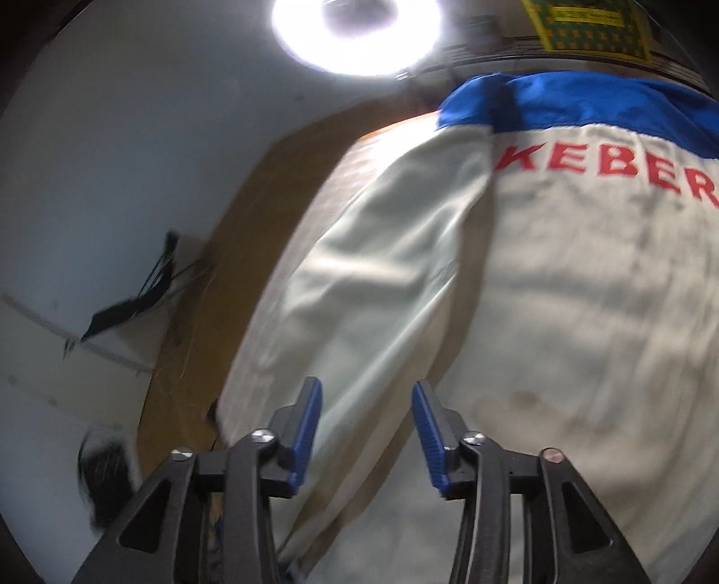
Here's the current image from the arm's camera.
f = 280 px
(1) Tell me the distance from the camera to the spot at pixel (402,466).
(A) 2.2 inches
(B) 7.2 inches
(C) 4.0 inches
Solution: B
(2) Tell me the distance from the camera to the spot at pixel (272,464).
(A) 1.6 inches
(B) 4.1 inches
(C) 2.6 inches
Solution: C
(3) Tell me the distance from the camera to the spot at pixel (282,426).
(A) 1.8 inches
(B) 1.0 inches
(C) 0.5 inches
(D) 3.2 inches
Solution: D
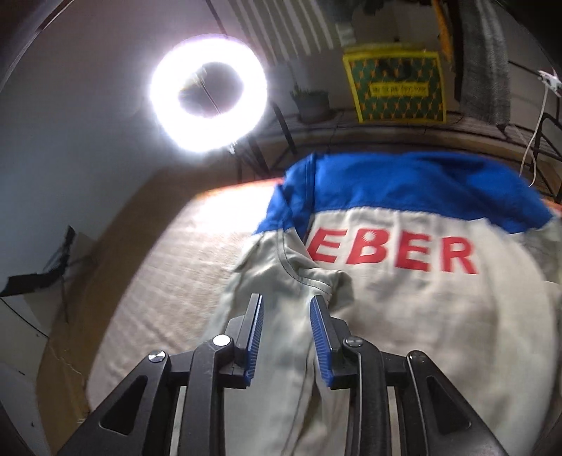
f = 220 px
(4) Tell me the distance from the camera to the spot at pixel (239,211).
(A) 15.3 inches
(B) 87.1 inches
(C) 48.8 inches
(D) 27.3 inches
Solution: A
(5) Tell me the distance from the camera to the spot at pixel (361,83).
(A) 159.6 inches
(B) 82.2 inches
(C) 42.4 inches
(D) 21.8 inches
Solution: D
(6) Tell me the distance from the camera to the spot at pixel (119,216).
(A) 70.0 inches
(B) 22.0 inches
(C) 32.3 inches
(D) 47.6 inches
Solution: A
